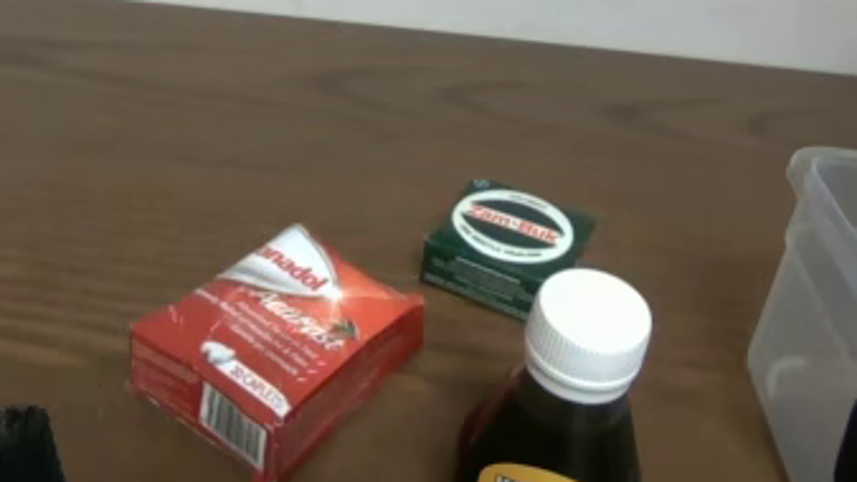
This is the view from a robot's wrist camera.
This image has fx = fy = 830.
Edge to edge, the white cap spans 3 cm.
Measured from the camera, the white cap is 20 cm away.
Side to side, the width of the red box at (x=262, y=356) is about 8 cm.
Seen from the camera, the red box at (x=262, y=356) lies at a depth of 28 cm.
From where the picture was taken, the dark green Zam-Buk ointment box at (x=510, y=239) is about 37 cm away.
